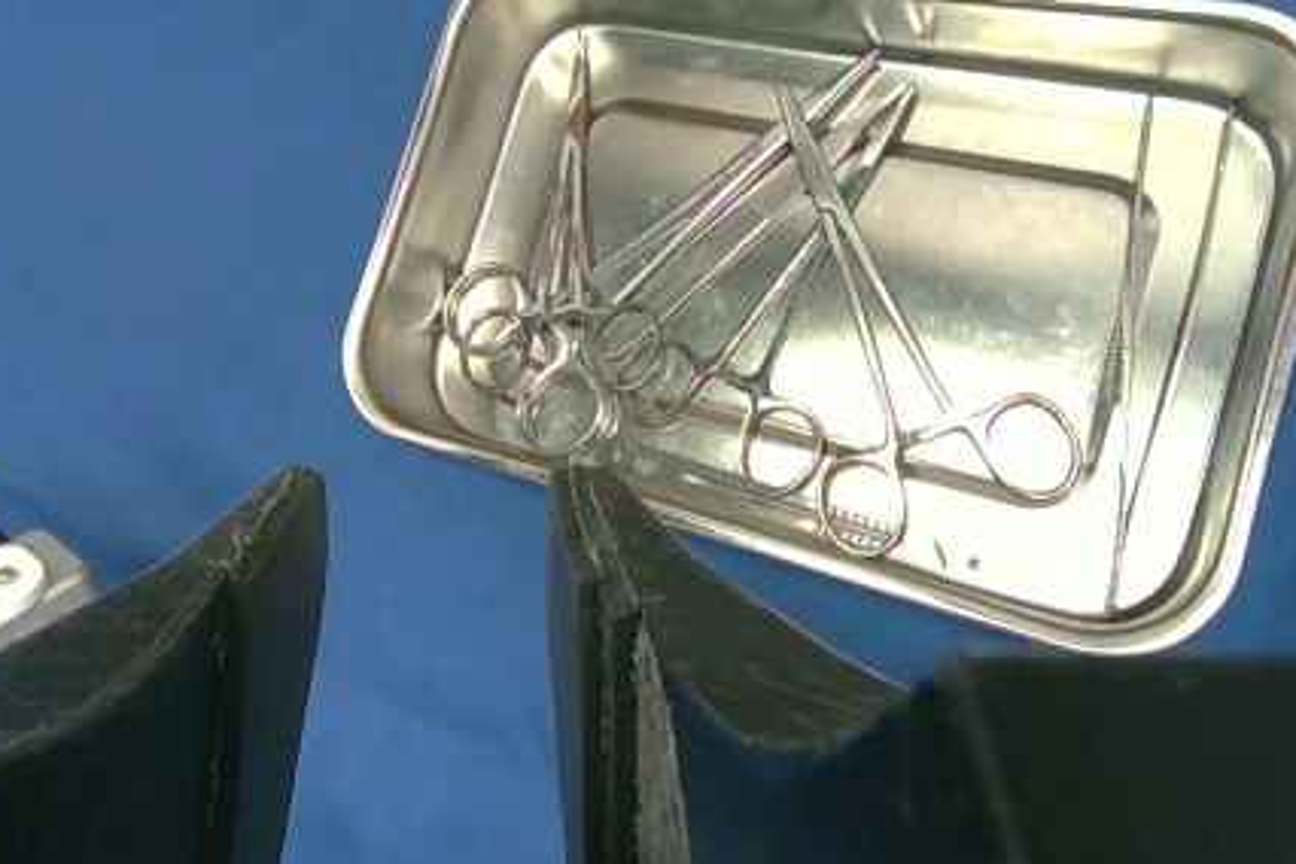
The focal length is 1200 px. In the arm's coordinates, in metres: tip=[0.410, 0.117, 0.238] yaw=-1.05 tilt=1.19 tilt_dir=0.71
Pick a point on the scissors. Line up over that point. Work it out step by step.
Scissors: at (865, 500)
Where the gripper would land: (774, 595)
Error right in the picture ≈ 0.027 m
Error up in the picture ≈ 0.026 m
Picture right, in the arm's axes = (cos(yaw), sin(yaw)) = (cos(-1.05), sin(-1.05)) = (0.498, -0.867)
Picture up, in the arm's axes = (-sin(yaw), cos(yaw)) = (0.867, 0.498)
Move = error right * picture right + error up * picture up = 0.027 * (0.498, -0.867) + 0.026 * (0.867, 0.498) = (0.036, -0.010) m
New position = tip + move = (0.410, 0.117) + (0.036, -0.010) = (0.446, 0.107) m
Length of the move = sqrt(0.036^2 + (-0.010)^2) = 0.037 m
Lined up to begin with (within 0.02 m)? 0.037 >= 0.02, so no
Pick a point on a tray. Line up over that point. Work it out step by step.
Tray: at (999, 211)
Where the gripper would land: (774, 595)
Error right in the picture ≈ 0.070 m
Error up in the picture ≈ 0.104 m
Picture right, in the arm's axes = (cos(yaw), sin(yaw)) = (cos(-1.05), sin(-1.05)) = (0.498, -0.867)
Picture up, in the arm's axes = (-sin(yaw), cos(yaw)) = (0.867, 0.498)
Move = error right * picture right + error up * picture up = 0.070 * (0.498, -0.867) + 0.104 * (0.867, 0.498) = (0.125, -0.009) m
New position = tip + move = (0.410, 0.117) + (0.125, -0.009) = (0.535, 0.108) m
Length of the move = sqrt(0.125^2 + (-0.009)^2) = 0.125 m
Lined up to begin with (within 0.02 m)? 0.125 >= 0.02, so no
